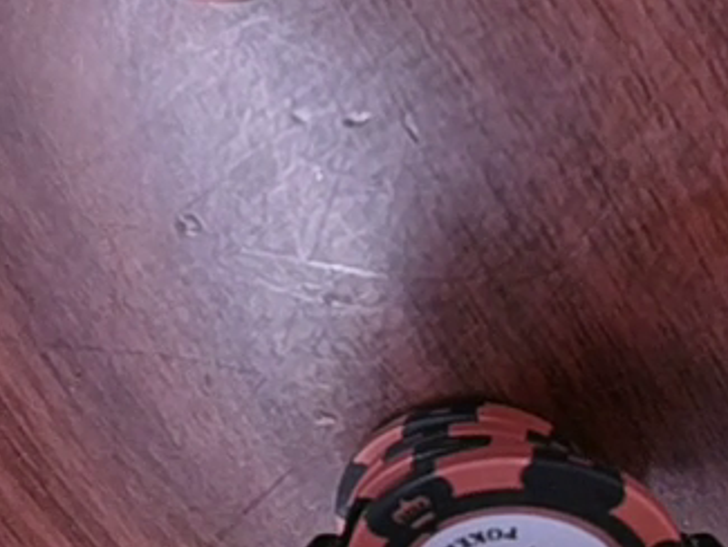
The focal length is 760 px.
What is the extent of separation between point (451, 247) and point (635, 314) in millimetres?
27

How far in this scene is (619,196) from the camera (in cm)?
9.3

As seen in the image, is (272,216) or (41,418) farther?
(41,418)

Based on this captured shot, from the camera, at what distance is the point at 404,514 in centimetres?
8.3

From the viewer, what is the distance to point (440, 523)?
8.2 centimetres

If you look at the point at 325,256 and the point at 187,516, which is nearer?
the point at 325,256

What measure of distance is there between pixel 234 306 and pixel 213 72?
33 millimetres

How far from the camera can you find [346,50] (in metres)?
0.095

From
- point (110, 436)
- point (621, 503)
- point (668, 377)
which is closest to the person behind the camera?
point (621, 503)

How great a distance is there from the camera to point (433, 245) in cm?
10.1

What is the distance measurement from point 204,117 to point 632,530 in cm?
7.6

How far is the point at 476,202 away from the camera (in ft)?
0.321

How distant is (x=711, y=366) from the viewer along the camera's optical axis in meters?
0.098

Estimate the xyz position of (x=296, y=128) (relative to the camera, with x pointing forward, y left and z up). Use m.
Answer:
(0.100, 0.009, 0.019)

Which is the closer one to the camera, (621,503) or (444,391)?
(621,503)

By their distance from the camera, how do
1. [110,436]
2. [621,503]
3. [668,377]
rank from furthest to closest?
[110,436]
[668,377]
[621,503]

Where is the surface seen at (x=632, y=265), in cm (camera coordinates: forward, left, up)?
(9.6, -3.5, 0.1)

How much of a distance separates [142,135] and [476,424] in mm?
61

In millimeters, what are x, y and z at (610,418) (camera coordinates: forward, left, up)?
(104, -34, -21)

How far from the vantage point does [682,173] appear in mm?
91

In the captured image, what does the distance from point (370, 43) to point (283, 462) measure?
65 mm

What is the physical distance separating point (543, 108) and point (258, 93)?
3.8 centimetres

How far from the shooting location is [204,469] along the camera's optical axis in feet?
0.402
